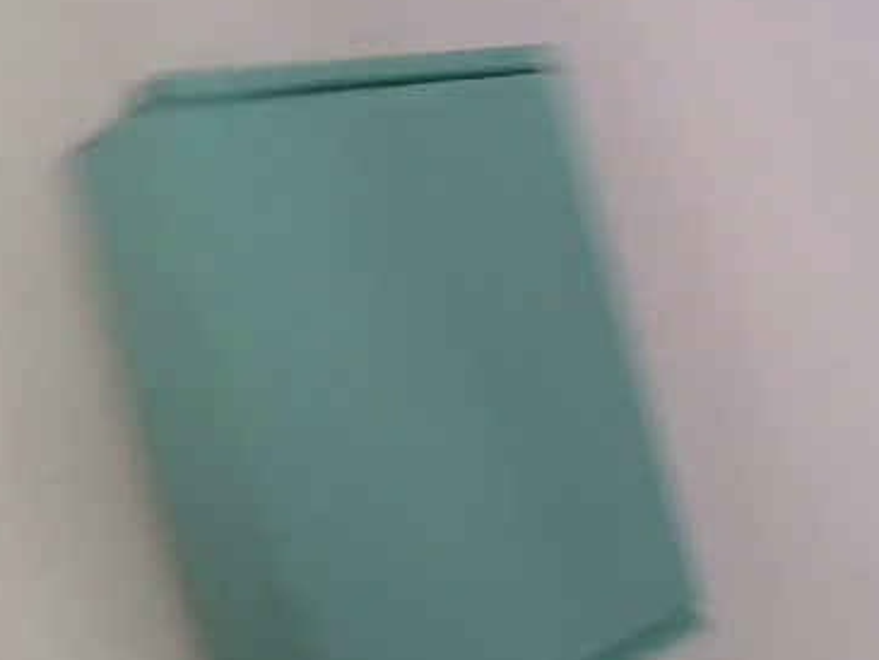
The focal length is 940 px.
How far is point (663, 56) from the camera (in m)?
0.313
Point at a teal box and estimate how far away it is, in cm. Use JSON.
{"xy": [415, 507], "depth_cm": 19.4}
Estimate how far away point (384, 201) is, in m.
0.201
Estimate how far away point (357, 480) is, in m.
0.189
